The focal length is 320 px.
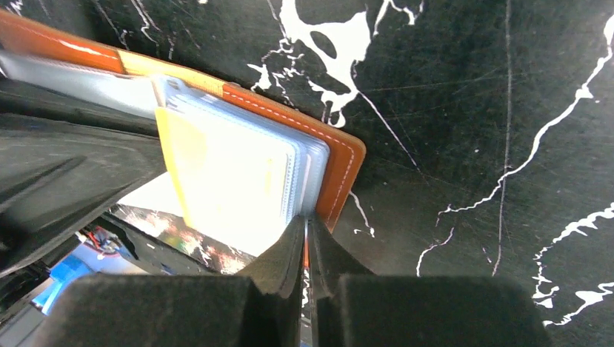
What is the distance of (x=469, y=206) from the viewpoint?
0.358 feet

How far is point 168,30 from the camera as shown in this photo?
0.389 ft

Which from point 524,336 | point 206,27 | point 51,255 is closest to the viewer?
point 524,336

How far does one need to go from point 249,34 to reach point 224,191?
0.236ft

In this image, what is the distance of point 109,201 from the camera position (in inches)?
5.47

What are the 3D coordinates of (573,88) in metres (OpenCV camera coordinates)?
(0.061, -0.019, 0.072)

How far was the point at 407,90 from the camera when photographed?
0.091 metres

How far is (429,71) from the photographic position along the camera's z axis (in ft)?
0.279

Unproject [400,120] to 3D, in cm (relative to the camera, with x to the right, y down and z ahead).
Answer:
(2.9, -1.6, 9.9)

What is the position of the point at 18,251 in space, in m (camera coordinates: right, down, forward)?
(-0.116, 0.032, 0.128)

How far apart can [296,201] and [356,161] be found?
3.3 centimetres

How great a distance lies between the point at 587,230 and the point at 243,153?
0.381 feet

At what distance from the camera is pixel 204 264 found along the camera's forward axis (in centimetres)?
29.8

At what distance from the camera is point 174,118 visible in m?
0.127

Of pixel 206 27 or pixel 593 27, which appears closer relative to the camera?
pixel 593 27

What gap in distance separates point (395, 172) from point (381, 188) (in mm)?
11

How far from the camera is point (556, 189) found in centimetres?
9.0

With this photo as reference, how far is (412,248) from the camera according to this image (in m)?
0.140

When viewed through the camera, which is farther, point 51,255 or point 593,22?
point 51,255

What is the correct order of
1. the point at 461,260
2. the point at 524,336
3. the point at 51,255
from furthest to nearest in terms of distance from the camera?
the point at 51,255 > the point at 461,260 > the point at 524,336

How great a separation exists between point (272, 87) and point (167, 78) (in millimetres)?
44

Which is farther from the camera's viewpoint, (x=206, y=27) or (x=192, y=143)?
(x=192, y=143)

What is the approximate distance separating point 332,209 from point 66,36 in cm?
12.6
